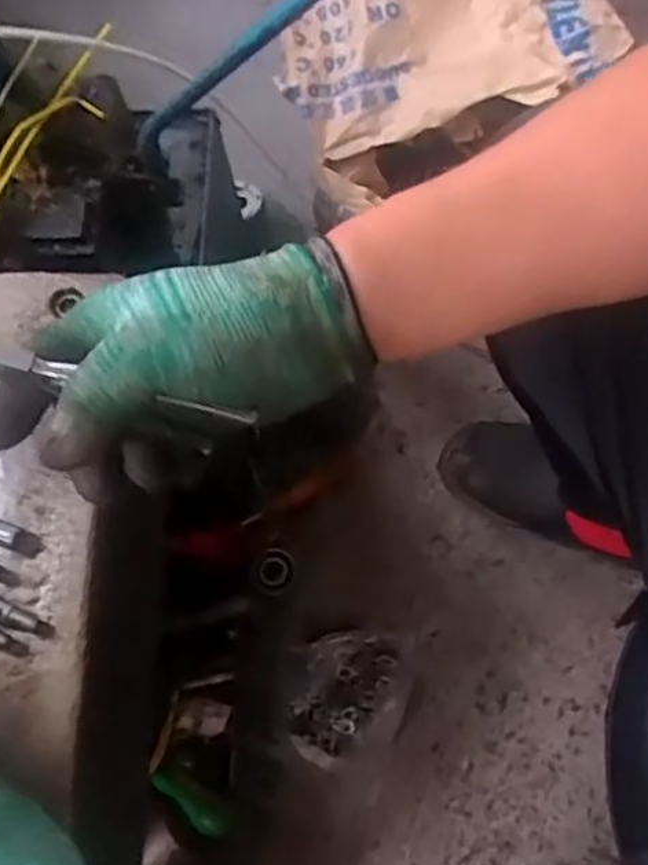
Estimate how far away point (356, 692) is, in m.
0.758
